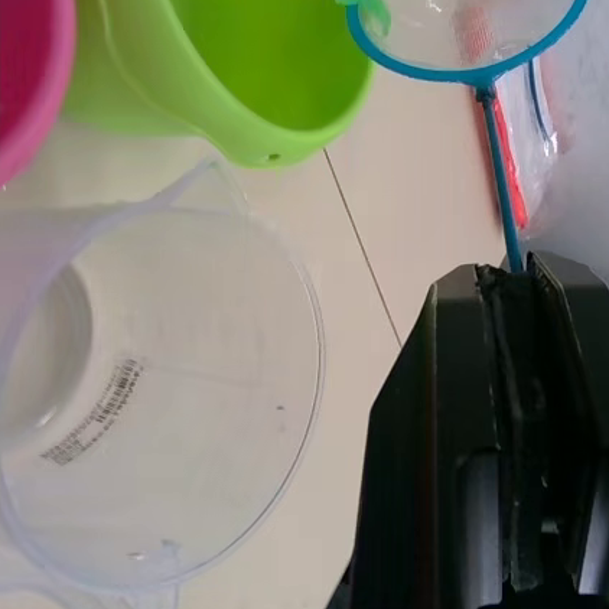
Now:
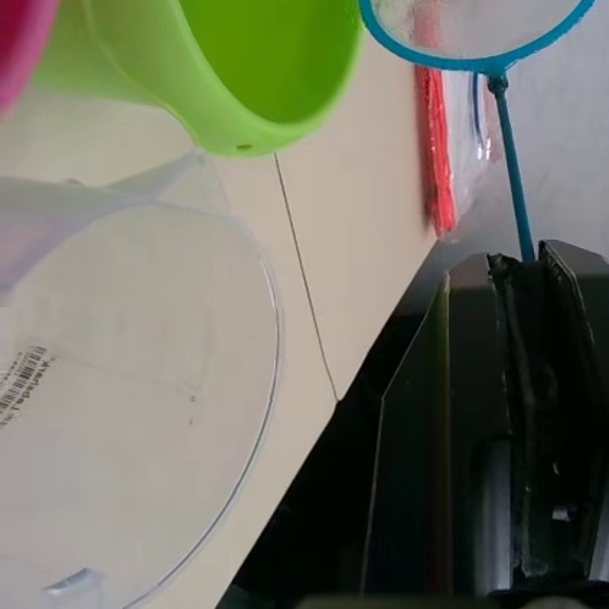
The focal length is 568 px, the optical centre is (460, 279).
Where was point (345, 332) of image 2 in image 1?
hidden
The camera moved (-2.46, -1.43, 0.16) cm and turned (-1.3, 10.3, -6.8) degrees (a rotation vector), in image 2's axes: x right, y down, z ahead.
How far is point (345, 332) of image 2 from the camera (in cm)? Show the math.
Match in image 1: hidden, so can't triangulate
Depth ≈ 45.7 cm
